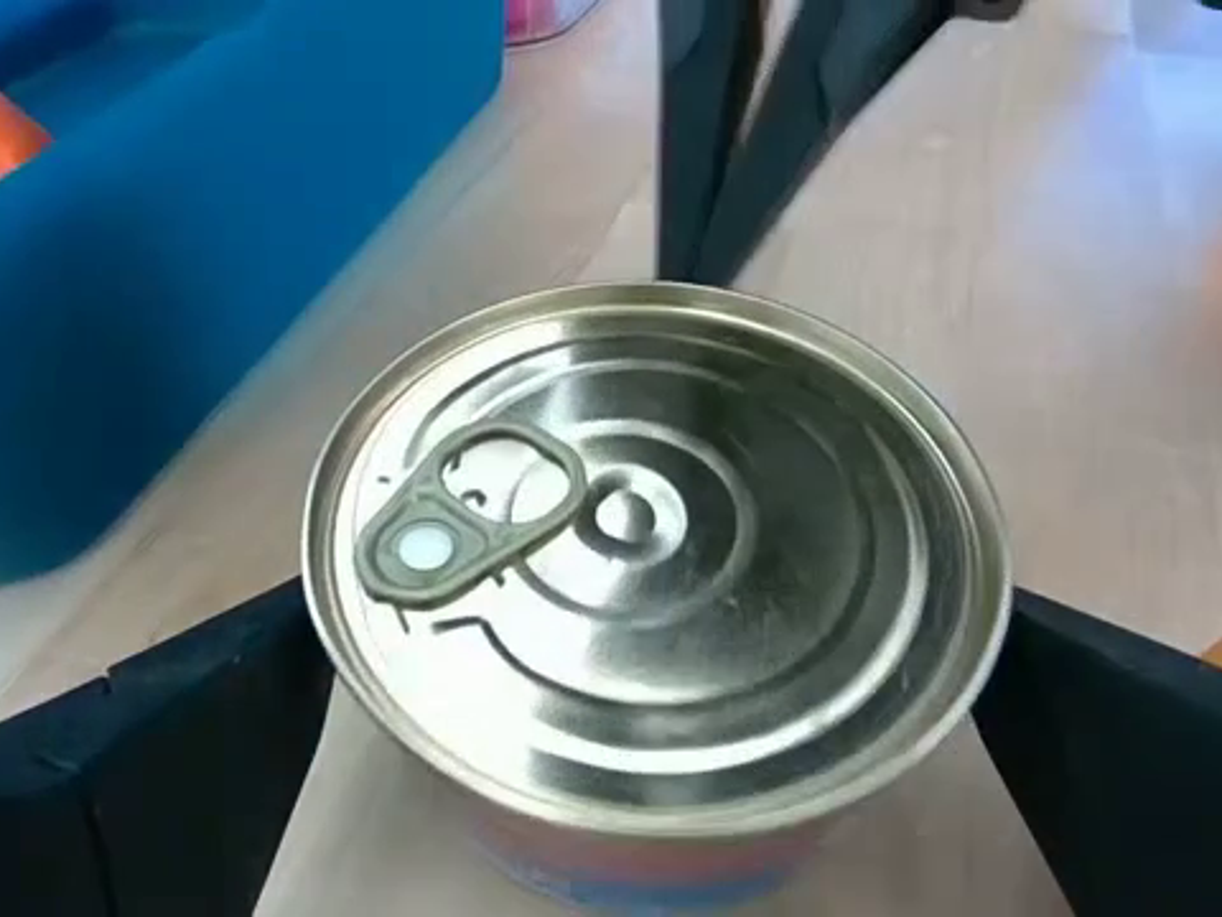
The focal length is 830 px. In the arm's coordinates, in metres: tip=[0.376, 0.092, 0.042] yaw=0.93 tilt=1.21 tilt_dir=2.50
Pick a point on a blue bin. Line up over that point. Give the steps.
Blue bin: at (118, 304)
Where the gripper would land: (634, 610)
Offset right in the image ≈ -0.093 m
Offset up in the image ≈ 0.065 m
Image right, in the arm's axes = (cos(yaw), sin(yaw)) = (cos(0.93), sin(0.93)) = (0.598, 0.802)
Image up, in the arm's axes = (-sin(yaw), cos(yaw)) = (-0.802, 0.598)
Move = offset right × image right + offset up × image up = -0.093 × (0.598, 0.802) + 0.065 × (-0.802, 0.598) = (-0.108, -0.036) m
New position = tip + move = (0.376, 0.092) + (-0.108, -0.036) = (0.268, 0.056) m
Length of the move = √((-0.108)² + (-0.036)²) = 0.114 m
Lined up before moving (within 0.02 m)? 0.114 ≥ 0.02, so no
